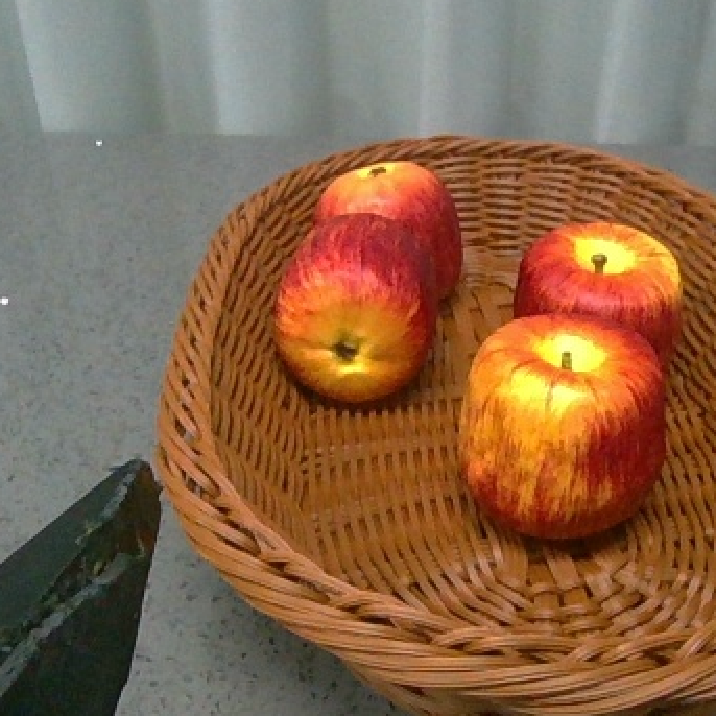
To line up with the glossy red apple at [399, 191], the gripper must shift left.
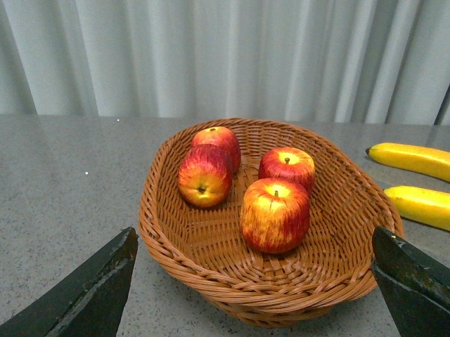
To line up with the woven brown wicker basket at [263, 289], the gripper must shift right.
